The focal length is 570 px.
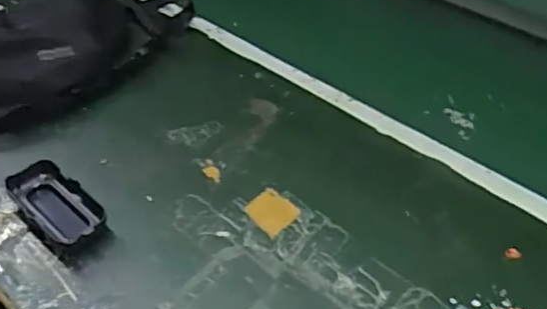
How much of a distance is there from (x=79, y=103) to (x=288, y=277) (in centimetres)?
31.2

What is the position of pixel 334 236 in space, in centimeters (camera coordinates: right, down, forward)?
(5.9, 7.9, 55.1)

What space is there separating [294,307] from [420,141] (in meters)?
0.246

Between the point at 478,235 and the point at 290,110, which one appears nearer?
the point at 478,235

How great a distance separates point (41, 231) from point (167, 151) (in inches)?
5.94

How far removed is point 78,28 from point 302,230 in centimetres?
34.5

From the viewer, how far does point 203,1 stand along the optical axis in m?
0.956

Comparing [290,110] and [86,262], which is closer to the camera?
[86,262]

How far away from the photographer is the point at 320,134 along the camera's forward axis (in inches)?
25.07

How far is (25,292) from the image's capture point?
1.633 ft

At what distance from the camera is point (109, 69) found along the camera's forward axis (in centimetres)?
67.4

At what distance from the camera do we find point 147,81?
66.0 centimetres

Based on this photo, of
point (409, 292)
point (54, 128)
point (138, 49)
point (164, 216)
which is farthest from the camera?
point (138, 49)

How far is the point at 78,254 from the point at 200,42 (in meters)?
0.323

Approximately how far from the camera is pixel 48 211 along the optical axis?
1.776 feet

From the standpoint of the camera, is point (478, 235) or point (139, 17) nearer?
point (478, 235)

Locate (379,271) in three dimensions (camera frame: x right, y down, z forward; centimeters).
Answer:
(9.6, 10.5, 51.7)

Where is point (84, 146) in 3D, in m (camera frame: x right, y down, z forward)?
(-0.201, -0.008, 0.605)

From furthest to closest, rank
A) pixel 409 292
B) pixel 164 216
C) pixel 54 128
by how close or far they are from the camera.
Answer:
pixel 54 128
pixel 164 216
pixel 409 292

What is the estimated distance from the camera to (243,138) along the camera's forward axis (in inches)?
24.86

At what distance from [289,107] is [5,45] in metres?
0.322

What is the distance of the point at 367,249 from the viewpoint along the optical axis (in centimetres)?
53.1

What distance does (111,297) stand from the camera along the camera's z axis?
1.611ft
